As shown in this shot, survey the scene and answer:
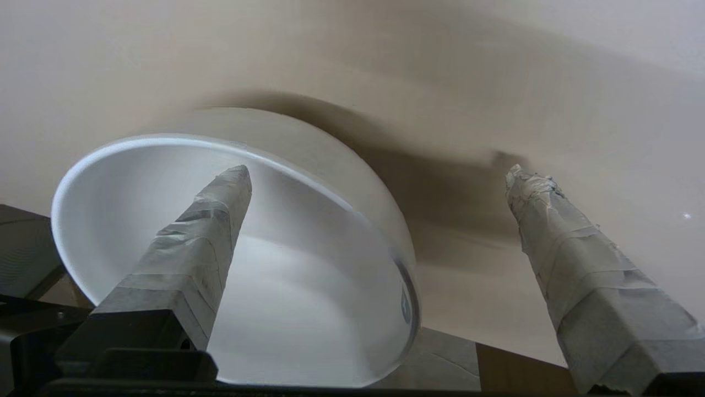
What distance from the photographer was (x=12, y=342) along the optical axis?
1.298 ft

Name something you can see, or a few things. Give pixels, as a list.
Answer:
- dish (286, 287)
- bare counter (495, 82)

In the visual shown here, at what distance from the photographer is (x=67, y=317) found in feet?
1.42
